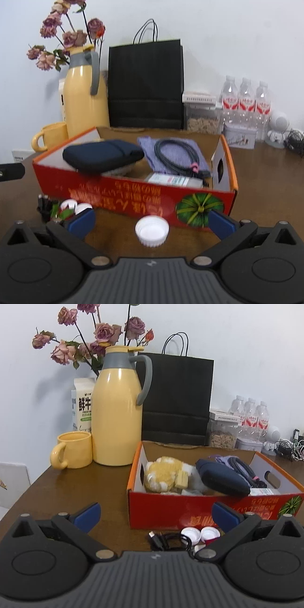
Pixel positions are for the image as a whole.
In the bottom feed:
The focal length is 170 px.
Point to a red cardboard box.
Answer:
(194, 509)

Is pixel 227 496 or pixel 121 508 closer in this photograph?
pixel 227 496

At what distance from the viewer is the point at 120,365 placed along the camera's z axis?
15.18 inches

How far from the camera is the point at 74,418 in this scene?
506 mm

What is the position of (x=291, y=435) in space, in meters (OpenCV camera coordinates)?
(0.733, -0.115, 0.700)

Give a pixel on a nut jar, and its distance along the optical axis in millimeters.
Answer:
(221,437), 569 millimeters

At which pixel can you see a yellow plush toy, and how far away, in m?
(166, 474), 0.298 m

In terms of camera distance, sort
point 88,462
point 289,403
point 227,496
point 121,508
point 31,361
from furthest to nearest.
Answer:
1. point 289,403
2. point 31,361
3. point 88,462
4. point 121,508
5. point 227,496

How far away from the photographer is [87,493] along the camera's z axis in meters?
0.329

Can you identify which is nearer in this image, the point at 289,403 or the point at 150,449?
the point at 150,449

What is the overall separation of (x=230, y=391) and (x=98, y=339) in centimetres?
53.7

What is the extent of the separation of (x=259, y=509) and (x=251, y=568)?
0.778 feet

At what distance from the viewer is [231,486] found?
201 mm

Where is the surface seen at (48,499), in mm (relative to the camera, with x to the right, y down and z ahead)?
(-204, 84, 293)

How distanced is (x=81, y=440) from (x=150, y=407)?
254 millimetres

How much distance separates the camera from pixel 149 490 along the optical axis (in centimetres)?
30.9

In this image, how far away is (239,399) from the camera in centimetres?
62.0

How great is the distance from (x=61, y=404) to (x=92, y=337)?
30.4 centimetres

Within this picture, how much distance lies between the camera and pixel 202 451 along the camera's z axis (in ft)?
1.436

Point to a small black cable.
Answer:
(169, 540)

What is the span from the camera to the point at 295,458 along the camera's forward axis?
24.91 inches

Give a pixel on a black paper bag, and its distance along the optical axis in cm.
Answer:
(176, 397), 54.2 cm

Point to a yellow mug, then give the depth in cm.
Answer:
[73,450], 40.4 cm
